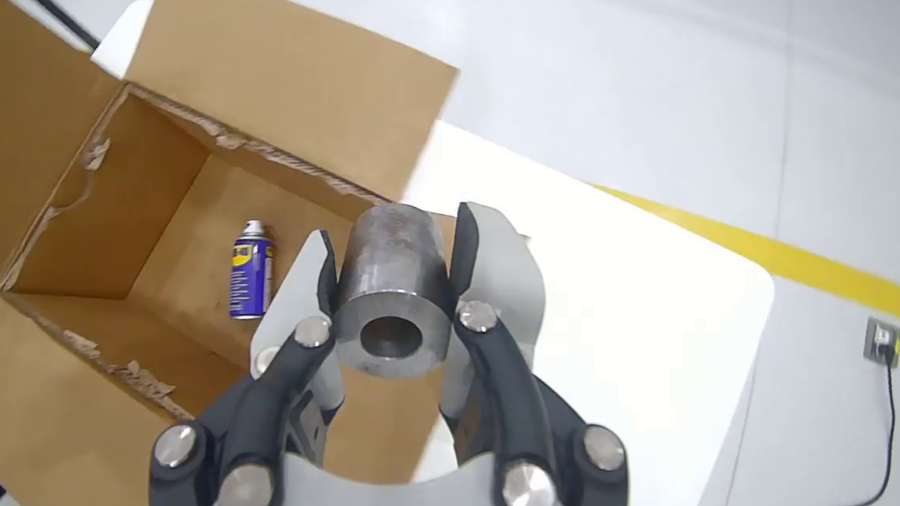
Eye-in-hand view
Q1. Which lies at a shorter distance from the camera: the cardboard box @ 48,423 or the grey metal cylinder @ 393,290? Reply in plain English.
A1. Checking the cardboard box @ 48,423 against the grey metal cylinder @ 393,290, the one with less depth is the grey metal cylinder.

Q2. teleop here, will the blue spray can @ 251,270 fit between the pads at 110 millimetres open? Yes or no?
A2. yes

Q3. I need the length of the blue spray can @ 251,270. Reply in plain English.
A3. The object referred to as the blue spray can @ 251,270 is roughly 112 millimetres long.

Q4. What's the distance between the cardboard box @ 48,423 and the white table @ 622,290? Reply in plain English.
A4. The Euclidean distance from the cardboard box @ 48,423 to the white table @ 622,290 measures 553 millimetres.

